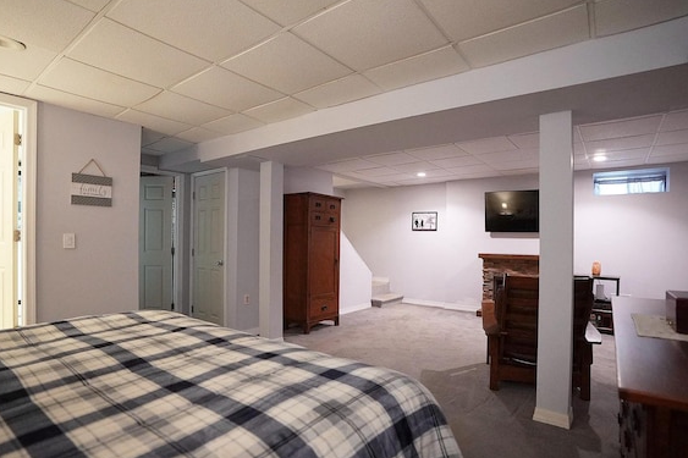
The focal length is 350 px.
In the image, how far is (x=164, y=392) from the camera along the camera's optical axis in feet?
3.43

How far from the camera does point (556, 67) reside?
7.00ft

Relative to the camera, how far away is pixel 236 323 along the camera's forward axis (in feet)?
14.8

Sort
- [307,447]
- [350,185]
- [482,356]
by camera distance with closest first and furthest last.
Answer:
[307,447], [482,356], [350,185]

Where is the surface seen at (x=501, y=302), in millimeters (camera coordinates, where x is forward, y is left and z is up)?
(2923, -1306, -612)

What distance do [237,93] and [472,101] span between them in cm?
176

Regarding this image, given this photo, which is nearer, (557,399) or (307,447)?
(307,447)

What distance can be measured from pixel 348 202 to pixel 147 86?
5.76 m

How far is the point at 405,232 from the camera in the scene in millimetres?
7261

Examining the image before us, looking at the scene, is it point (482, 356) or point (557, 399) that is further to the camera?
point (482, 356)

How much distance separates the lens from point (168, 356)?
1381 millimetres

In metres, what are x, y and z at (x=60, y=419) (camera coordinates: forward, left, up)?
(0.87, 0.73, -0.49)

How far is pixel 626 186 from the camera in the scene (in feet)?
17.2

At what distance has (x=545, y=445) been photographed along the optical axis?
2.15 meters

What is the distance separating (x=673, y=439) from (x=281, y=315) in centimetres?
381

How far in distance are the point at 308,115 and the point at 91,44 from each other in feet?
5.45

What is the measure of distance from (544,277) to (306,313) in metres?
3.03

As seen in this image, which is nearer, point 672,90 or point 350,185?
point 672,90

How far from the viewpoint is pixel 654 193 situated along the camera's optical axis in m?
4.99

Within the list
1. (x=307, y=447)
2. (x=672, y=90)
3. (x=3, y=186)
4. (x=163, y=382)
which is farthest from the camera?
(x=3, y=186)

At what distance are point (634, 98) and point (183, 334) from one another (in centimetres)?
298

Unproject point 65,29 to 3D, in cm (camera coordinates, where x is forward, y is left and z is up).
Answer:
(193, 154, 110)

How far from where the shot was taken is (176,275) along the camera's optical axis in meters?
5.05
